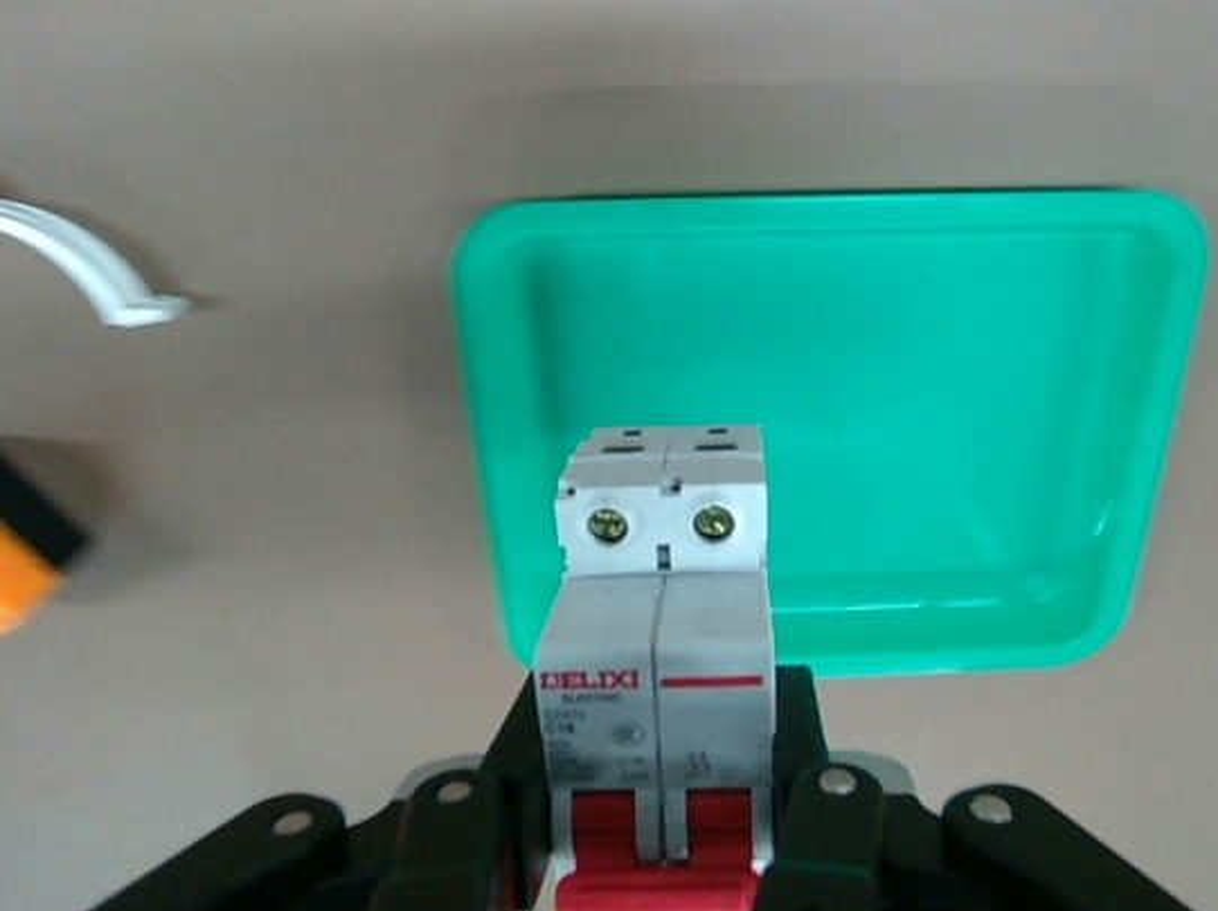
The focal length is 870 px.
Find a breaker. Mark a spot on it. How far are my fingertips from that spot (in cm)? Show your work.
Where the fingertips would meet: pixel (668, 711), depth ≈ 16.4 cm
Breaker: pixel (658, 644), depth ≈ 12.9 cm
Ahead = object depth − fingertip depth = 12.9 − 16.4 = -3.5 cm
Right of the fingertips ≈ 0.1 cm
Down from the fingertips ≈ -2.3 cm
Straight-line distance = √(ahead² + right² + down²) = √((-3.5)² + 0.1² + (-2.3)²) = 4.2 cm
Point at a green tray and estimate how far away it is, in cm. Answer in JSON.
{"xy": [957, 363], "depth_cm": 42.6}
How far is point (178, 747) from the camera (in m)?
0.520
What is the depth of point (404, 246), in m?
0.393
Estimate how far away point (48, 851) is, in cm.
55.4
